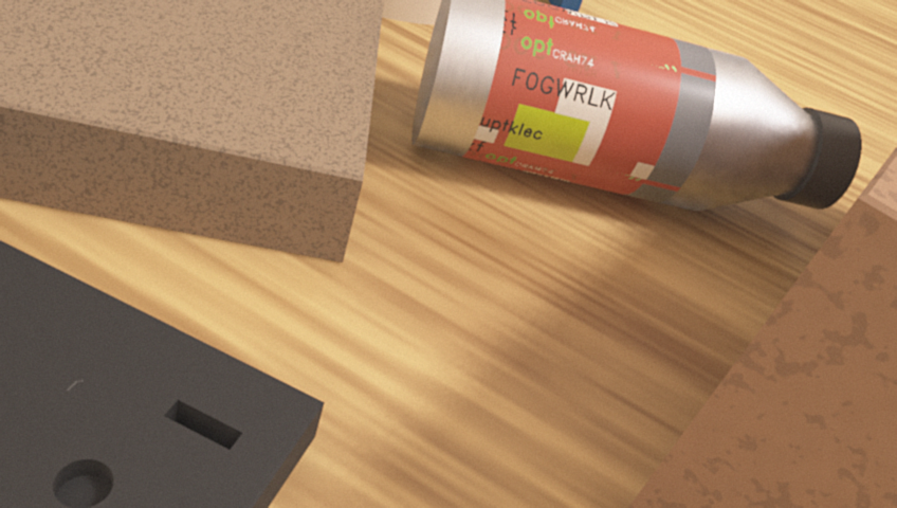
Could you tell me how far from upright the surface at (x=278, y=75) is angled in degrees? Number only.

90

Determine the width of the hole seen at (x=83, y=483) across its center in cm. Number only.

0.9

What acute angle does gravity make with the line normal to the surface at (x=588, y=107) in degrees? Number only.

64

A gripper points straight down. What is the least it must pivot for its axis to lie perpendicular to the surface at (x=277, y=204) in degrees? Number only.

90

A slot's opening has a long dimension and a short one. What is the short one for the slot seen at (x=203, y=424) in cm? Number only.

0.4

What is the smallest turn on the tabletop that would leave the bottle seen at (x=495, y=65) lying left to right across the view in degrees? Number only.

1

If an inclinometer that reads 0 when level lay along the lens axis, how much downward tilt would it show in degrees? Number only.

40

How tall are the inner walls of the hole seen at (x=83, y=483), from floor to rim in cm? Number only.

0.5

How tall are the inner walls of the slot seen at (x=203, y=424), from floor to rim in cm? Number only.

0.7

